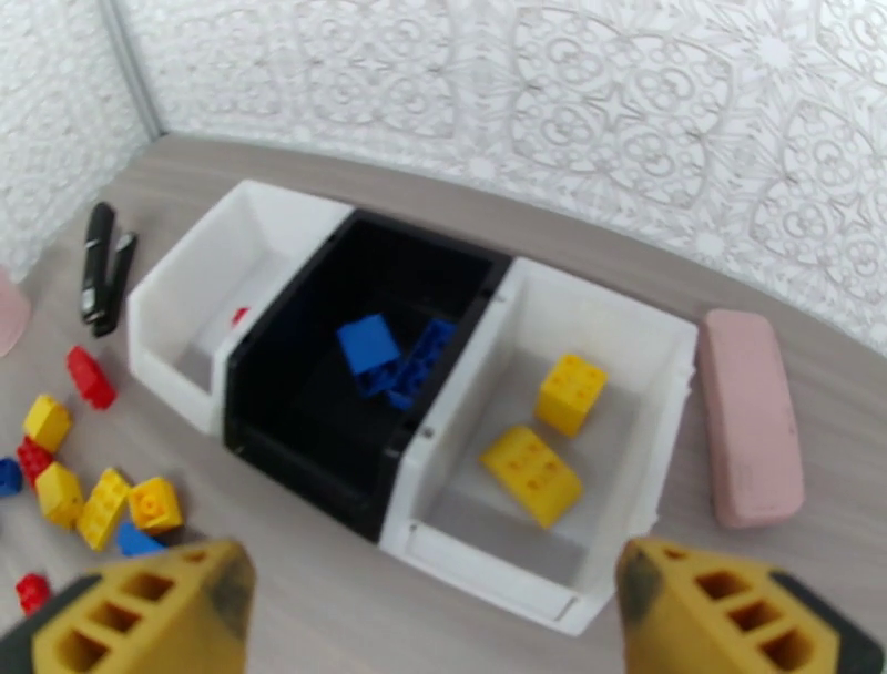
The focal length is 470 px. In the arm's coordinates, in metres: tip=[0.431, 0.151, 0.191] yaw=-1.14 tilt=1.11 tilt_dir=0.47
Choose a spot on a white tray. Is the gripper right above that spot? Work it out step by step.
White tray: pixel (654, 443)
Going straight down, the gripper lands at: (466, 609)
Gap right in the image ≈ 0.099 m
Gap up in the image ≈ 0.070 m
Image right, in the arm's axes = (cos(yaw), sin(yaw)) = (cos(-1.14), sin(-1.14)) = (0.418, -0.909)
Image up, in the arm's axes = (-sin(yaw), cos(yaw)) = (0.909, 0.418)
Move = gap right · image right + gap up · image up = 0.099 · (0.418, -0.909) + 0.070 · (0.909, 0.418) = (0.105, -0.061) m
New position = tip + move = (0.431, 0.151) + (0.105, -0.061) = (0.536, 0.090) m
Length of the move = √(0.105² + (-0.061)²) = 0.121 m
Lined up (within 0.02 m)? 0.121 ≥ 0.02, so no
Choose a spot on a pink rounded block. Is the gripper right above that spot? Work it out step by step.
Pink rounded block: pixel (753, 416)
Going straight down, the gripper lands at: (466, 609)
Gap right in the image ≈ 0.203 m
Gap up in the image ≈ 0.097 m
Image right, in the arm's axes = (cos(yaw), sin(yaw)) = (cos(-1.14), sin(-1.14)) = (0.418, -0.909)
Image up, in the arm's axes = (-sin(yaw), cos(yaw)) = (0.909, 0.418)
Move = gap right · image right + gap up · image up = 0.203 · (0.418, -0.909) + 0.097 · (0.909, 0.418) = (0.173, -0.144) m
New position = tip + move = (0.431, 0.151) + (0.173, -0.144) = (0.604, 0.007) m
Length of the move = √(0.173² + (-0.144)²) = 0.225 m
Lined up (within 0.02 m)? 0.225 ≥ 0.02, so no
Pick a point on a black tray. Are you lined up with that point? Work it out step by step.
Black tray: pixel (323, 443)
Going straight down, the gripper lands at: (466, 609)
Gap right in the image ≈ -0.093 m
Gap up in the image ≈ 0.107 m
Image right, in the arm's axes = (cos(yaw), sin(yaw)) = (cos(-1.14), sin(-1.14)) = (0.418, -0.909)
Image up, in the arm's axes = (-sin(yaw), cos(yaw)) = (0.909, 0.418)
Move = gap right · image right + gap up · image up = -0.093 · (0.418, -0.909) + 0.107 · (0.909, 0.418) = (0.058, 0.129) m
New position = tip + move = (0.431, 0.151) + (0.058, 0.129) = (0.489, 0.280) m
Length of the move = √(0.058² + 0.129²) = 0.141 m
Lined up (within 0.02 m)? 0.141 ≥ 0.02, so no
